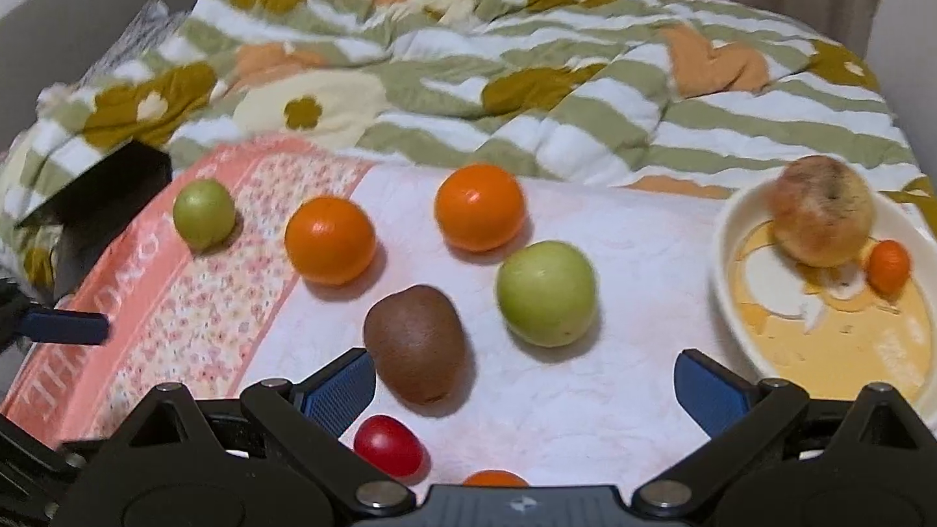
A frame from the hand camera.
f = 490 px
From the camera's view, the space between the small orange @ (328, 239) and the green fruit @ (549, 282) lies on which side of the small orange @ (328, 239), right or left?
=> right
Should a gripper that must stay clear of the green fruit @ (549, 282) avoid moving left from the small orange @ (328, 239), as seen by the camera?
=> no
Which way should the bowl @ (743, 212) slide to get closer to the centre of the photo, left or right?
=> left
